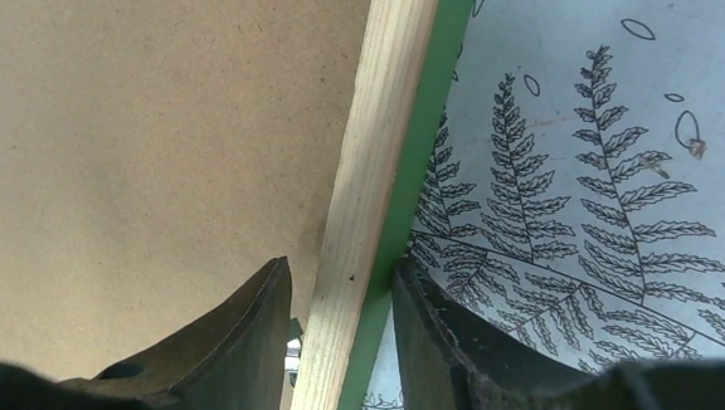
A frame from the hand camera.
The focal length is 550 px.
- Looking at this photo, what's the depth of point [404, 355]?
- Roughly 11.7 cm
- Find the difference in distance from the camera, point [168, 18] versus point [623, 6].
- Roughly 4.8 cm
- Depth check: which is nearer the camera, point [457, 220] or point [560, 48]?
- Point [560, 48]
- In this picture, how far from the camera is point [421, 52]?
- Roughly 11.4 cm
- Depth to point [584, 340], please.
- Roughly 13.1 cm
